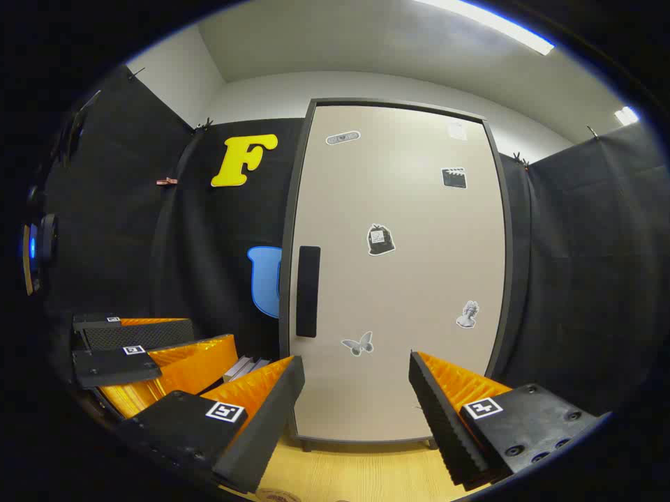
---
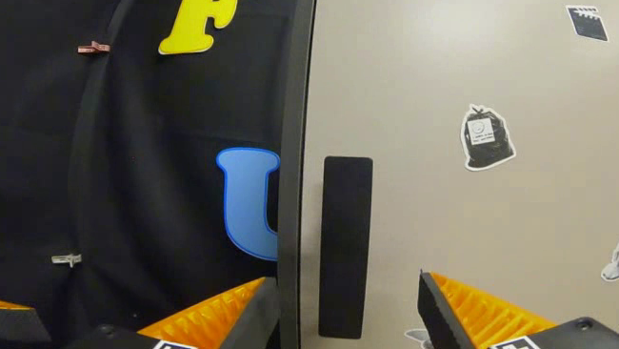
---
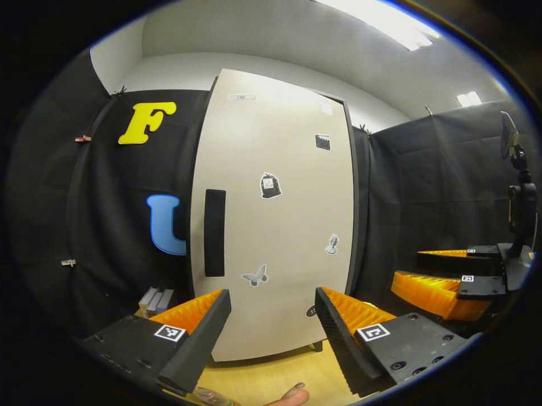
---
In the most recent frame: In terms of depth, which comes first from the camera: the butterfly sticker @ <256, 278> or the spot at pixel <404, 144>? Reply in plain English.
The butterfly sticker @ <256, 278> is closest.
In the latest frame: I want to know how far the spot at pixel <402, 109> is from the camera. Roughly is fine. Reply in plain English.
Roughly 129 cm.
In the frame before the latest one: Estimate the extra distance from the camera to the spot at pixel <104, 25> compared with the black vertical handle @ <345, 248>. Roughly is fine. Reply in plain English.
57 cm.
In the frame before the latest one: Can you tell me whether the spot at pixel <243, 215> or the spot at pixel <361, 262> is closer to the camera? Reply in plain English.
The spot at pixel <361, 262> is closest.
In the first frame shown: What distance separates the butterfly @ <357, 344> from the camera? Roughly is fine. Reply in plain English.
31 cm.
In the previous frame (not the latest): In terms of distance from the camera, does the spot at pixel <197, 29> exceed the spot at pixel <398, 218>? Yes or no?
yes
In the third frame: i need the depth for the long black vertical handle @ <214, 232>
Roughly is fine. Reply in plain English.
Close to 29 cm.
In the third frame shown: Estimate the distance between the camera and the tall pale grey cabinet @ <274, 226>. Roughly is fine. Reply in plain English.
Approximately 32 cm.
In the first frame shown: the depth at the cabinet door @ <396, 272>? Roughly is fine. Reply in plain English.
The cabinet door @ <396, 272> sits about 32 cm away.
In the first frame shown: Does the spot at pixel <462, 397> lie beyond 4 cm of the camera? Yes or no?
yes
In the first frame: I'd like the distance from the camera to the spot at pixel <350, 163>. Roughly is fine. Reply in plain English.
That's 35 cm.
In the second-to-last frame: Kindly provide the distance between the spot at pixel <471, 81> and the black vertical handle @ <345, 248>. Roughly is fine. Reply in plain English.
Estimated: 17 cm.
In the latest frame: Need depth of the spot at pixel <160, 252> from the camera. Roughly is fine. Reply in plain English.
That's 66 cm.
